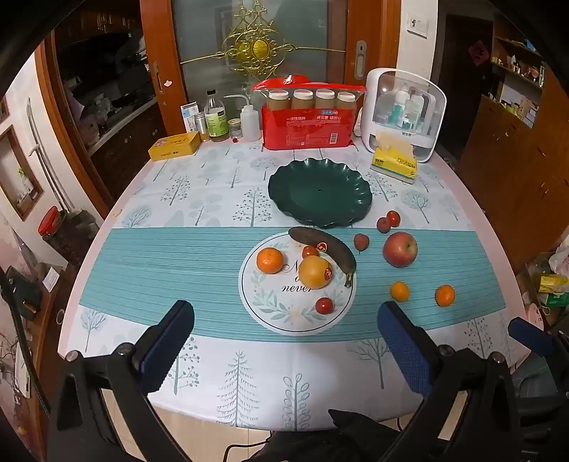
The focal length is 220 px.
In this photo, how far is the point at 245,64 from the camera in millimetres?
577

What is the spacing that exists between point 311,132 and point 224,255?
0.448m

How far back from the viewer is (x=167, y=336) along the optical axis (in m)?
0.080

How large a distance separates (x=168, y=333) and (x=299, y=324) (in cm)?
26.6

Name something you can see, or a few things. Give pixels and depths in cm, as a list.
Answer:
- mandarin (269,260): 35.7 cm
- yellow tissue box (394,159): 52.1 cm
- round white mat (299,316): 32.9 cm
- dark green scalloped plate (319,191): 50.3 cm
- red apple (399,248): 34.1 cm
- dark banana (324,247): 38.1 cm

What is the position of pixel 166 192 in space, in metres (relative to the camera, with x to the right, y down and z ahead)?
(-0.325, -0.135, 0.538)

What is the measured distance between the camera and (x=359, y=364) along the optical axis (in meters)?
0.274

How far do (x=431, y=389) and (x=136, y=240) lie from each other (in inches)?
21.91

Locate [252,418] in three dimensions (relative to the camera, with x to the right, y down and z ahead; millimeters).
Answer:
(-43, 248, 229)

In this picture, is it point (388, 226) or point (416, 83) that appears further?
point (416, 83)

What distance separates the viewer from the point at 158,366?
69mm

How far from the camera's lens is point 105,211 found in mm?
1070

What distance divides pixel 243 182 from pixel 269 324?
36.6 cm

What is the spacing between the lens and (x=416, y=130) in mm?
526

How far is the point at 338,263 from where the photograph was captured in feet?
1.221

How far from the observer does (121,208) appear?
1.676 ft

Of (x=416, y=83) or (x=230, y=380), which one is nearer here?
(x=230, y=380)

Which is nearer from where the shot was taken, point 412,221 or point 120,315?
point 120,315
